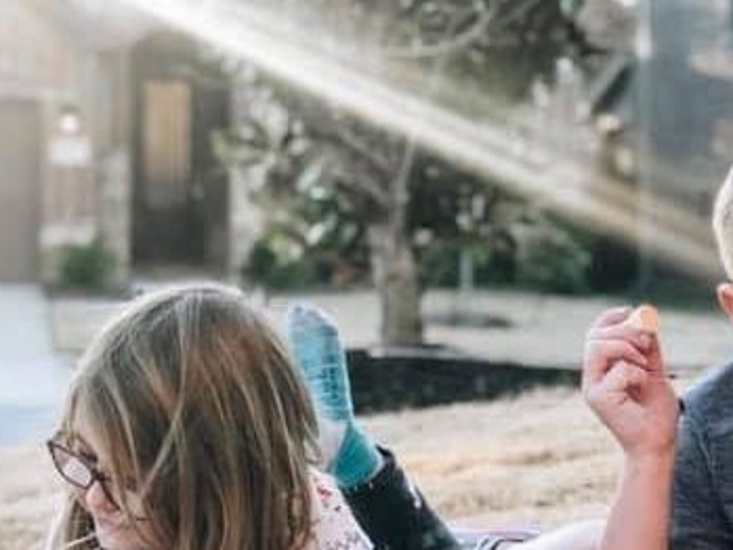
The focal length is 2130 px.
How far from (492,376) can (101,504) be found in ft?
33.7

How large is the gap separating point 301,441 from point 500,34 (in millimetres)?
12258

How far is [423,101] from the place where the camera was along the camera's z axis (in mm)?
15186

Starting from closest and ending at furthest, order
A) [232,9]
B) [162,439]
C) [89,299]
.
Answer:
[162,439], [232,9], [89,299]

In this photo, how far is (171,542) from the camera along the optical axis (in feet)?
10.6

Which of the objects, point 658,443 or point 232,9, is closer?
point 658,443

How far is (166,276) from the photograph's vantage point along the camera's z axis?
28113mm

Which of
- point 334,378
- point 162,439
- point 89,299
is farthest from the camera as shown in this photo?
point 89,299

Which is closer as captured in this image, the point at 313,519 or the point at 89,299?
the point at 313,519

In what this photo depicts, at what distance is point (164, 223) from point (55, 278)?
4654 mm

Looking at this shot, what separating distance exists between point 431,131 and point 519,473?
26.3 ft

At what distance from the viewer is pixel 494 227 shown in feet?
51.4

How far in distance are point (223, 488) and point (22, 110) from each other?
23.4 m

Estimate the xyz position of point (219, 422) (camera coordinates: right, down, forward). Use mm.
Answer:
(-219, 221, 3180)

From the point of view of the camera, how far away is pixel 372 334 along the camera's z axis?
20.9m

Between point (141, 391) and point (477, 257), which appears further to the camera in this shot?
point (477, 257)

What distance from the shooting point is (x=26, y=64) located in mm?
25750

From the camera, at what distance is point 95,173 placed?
1017 inches

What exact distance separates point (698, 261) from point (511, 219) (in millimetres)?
10841

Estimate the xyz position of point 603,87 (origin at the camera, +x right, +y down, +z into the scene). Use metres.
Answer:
(3.40, -2.71, 31.29)

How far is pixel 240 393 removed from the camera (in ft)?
10.5

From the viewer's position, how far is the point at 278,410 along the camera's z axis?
10.6 feet

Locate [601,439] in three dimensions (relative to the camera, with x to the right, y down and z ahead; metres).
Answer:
(0.85, 0.60, 7.90)
